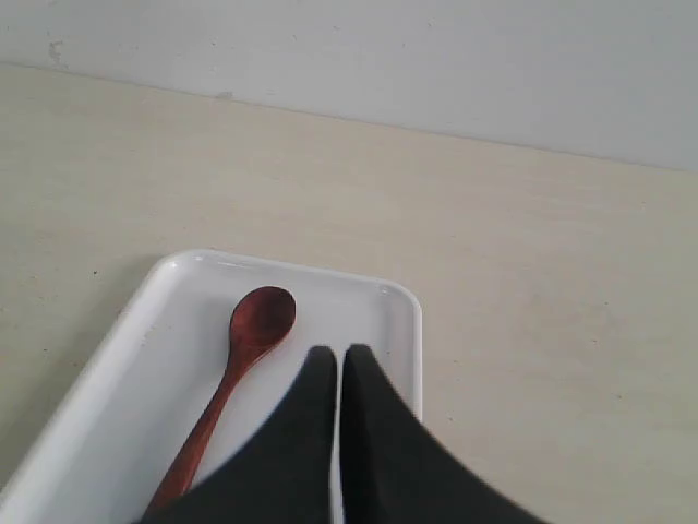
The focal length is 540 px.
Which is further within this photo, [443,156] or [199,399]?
[443,156]

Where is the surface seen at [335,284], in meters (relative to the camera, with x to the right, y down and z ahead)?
(-0.010, 0.036, 0.434)

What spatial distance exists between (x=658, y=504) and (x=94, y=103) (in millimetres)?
664

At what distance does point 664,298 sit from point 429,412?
264 millimetres

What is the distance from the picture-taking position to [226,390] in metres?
0.33

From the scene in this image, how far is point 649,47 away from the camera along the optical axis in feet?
1.94

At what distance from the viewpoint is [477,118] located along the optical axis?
2.208 ft

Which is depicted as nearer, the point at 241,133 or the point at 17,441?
the point at 17,441

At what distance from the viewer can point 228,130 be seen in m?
0.64

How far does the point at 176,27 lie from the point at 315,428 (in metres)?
0.64

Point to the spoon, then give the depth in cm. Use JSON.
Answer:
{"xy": [235, 371], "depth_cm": 34.2}

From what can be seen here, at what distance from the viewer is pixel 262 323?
0.37 metres

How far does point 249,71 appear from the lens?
0.66m

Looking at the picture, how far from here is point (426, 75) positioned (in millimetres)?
642

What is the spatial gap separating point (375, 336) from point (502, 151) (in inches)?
15.47

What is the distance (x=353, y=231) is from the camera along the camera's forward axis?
0.50 metres

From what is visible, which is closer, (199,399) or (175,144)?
(199,399)

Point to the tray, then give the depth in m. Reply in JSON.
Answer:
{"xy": [132, 382], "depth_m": 0.335}

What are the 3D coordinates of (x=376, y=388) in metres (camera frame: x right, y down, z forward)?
(0.005, 0.026, 0.095)
